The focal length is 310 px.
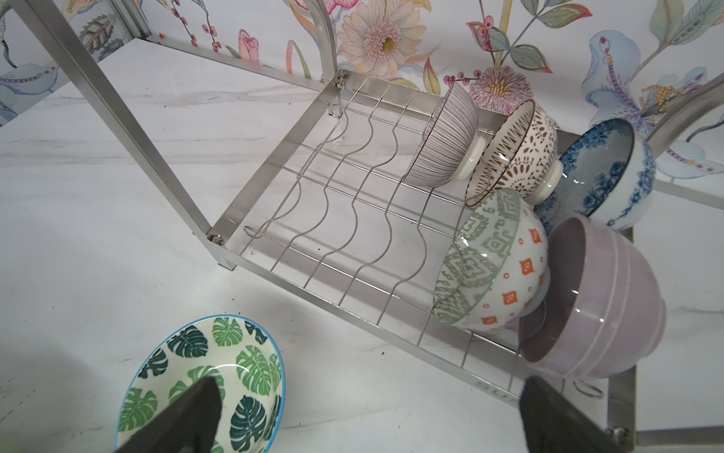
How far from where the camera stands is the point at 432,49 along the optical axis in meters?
0.44

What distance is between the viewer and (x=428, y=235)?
0.36 m

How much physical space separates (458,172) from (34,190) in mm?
554

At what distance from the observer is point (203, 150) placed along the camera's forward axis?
0.45 meters

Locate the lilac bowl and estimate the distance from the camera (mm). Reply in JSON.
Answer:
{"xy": [605, 300], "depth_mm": 183}

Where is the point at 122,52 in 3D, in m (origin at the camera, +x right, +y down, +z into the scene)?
(-0.460, -0.313, 0.589)

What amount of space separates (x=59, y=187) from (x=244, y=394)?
387 mm

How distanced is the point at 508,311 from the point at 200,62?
0.63 meters

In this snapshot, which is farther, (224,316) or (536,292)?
(224,316)

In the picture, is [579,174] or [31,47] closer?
[579,174]

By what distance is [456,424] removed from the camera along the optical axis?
271 mm

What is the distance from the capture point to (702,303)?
31.4 centimetres

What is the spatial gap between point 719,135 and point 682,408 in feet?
1.03

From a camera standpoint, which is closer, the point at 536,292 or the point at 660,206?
the point at 536,292

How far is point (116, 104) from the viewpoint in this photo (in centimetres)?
18.8

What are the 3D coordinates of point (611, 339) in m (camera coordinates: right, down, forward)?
(0.150, 0.063, 0.183)

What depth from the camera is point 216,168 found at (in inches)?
17.02

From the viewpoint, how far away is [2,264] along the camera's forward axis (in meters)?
0.37
